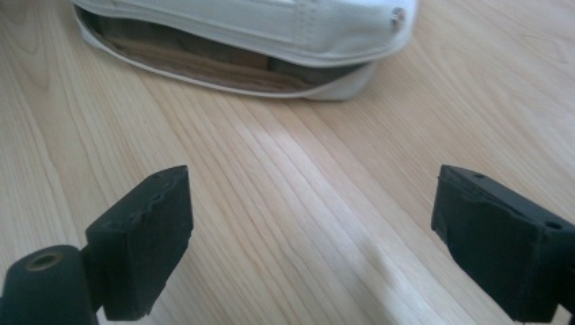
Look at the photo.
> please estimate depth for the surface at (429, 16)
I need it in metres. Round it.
Its depth is about 0.21 m.
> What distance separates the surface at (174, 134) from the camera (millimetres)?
The depth is 171 mm.
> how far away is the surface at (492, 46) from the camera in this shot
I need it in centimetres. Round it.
The surface at (492, 46) sits about 19 cm away.
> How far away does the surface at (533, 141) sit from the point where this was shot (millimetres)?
Approximately 160 mm.
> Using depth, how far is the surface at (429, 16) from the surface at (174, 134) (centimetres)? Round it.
roughly 19 cm
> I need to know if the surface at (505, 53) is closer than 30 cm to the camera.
yes
